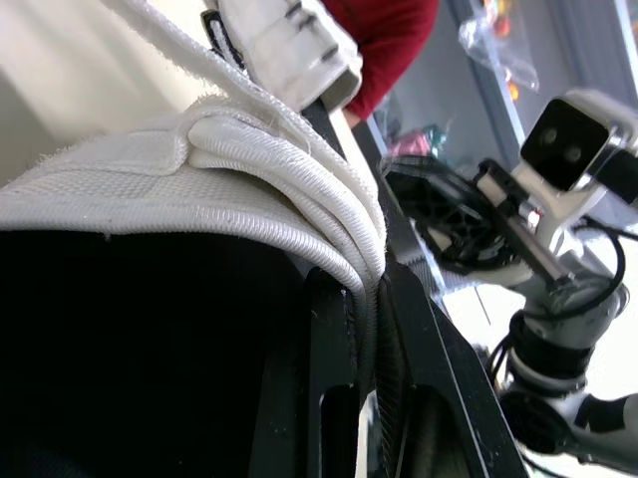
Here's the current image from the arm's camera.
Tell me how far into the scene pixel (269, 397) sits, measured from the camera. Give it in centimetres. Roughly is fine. 6 centimetres
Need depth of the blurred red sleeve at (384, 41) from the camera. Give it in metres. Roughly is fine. 0.86 metres
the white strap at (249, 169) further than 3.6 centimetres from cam yes
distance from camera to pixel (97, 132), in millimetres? 154 millimetres
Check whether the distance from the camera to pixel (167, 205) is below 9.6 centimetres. yes
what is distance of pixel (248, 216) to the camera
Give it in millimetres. 70 millimetres
